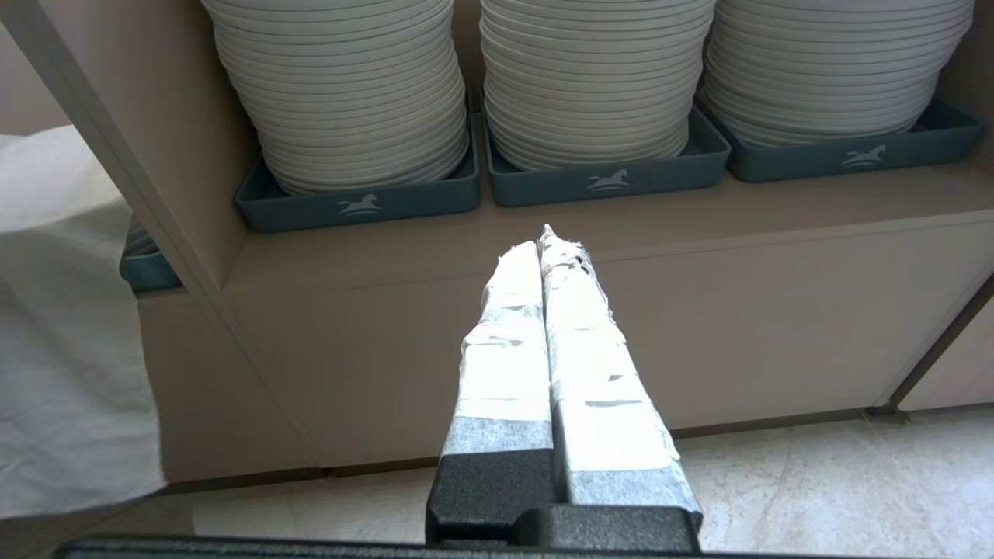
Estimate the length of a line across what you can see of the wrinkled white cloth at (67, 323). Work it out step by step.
Real size ≈ 42.7 cm
Edge pixels: (53, 129), (82, 507)
Size in the image = sqrt((82 - 53)^2 + (507 - 129)^2) = 379 px
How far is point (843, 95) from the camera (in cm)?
48.3
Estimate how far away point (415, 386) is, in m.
0.58
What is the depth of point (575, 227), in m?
0.50
